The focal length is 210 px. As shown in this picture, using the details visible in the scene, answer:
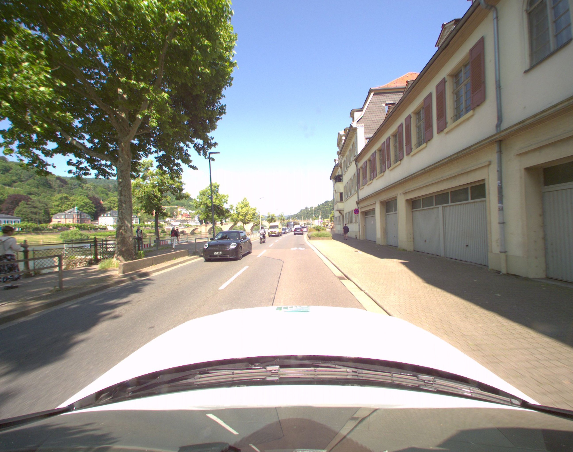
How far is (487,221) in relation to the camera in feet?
21.5

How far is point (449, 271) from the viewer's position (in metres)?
6.50

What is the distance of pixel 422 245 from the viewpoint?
10.8 m

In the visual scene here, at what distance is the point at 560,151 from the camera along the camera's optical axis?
4.64 metres

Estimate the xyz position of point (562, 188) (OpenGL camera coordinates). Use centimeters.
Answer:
(628, 84, -496)

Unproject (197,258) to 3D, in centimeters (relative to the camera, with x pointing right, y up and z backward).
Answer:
(-483, -170, -1109)

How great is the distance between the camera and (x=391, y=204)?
1436 cm

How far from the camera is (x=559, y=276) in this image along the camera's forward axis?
5066 mm

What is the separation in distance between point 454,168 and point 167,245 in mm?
21508

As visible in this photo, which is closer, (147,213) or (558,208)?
(558,208)

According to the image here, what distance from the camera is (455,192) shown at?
8254mm

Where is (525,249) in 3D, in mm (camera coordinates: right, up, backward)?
(5989, -638, -5470)

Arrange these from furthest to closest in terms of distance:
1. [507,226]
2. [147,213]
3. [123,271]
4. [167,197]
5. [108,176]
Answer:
[167,197] → [147,213] → [108,176] → [123,271] → [507,226]

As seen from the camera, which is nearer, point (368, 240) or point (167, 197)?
point (368, 240)

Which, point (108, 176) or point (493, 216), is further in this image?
point (108, 176)

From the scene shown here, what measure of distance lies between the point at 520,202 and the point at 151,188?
22.7m

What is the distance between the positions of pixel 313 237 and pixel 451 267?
17527 millimetres

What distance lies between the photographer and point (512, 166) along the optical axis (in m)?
5.72

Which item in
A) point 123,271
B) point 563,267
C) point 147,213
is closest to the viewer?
point 563,267

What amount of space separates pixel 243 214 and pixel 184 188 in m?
22.8

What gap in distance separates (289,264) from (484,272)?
6.15m

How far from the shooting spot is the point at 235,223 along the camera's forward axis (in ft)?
146

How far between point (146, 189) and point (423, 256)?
2084 cm
